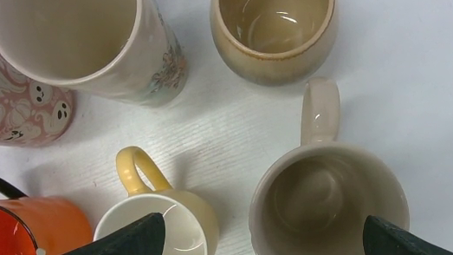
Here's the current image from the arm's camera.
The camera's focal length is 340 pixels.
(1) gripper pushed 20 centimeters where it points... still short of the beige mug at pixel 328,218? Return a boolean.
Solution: False
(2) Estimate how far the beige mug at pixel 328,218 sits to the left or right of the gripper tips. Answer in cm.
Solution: Right by 5.9 centimeters.
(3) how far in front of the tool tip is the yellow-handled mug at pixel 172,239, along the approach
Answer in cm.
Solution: ~8.7 centimeters.
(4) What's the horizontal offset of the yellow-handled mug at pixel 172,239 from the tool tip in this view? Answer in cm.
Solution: Left by 9.2 centimeters.
